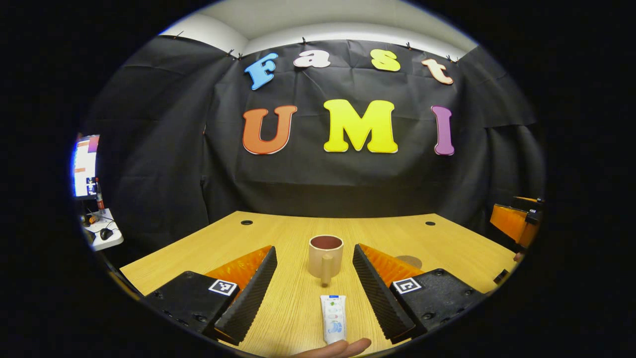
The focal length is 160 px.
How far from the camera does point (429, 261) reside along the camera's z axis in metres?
0.29

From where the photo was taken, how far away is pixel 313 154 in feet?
2.27

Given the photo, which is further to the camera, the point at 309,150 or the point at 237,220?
the point at 309,150

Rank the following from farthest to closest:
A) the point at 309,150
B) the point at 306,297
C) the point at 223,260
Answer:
the point at 309,150 > the point at 223,260 > the point at 306,297

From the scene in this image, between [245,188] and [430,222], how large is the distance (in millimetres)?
892

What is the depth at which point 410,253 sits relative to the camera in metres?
0.35

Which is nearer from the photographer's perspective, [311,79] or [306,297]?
[306,297]

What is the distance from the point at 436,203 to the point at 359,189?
456mm

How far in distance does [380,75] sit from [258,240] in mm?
1071

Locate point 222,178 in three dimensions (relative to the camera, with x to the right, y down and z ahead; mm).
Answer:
(-496, -31, 735)

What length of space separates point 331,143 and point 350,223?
1.303 ft

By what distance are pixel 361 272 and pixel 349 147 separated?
2.081ft

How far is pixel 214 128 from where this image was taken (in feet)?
2.27

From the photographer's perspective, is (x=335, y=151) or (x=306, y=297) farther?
(x=335, y=151)

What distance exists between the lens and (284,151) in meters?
0.71

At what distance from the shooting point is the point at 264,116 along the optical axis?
0.72 metres

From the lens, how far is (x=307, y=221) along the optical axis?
65.1cm

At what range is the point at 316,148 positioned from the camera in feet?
2.27

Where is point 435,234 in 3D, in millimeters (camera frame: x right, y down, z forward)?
(438, 216, 436)

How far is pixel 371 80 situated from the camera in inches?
25.48

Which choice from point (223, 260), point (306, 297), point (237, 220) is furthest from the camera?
point (237, 220)

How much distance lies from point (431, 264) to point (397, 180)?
1.525 ft

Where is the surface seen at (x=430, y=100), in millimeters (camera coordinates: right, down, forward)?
(683, -566, 641)
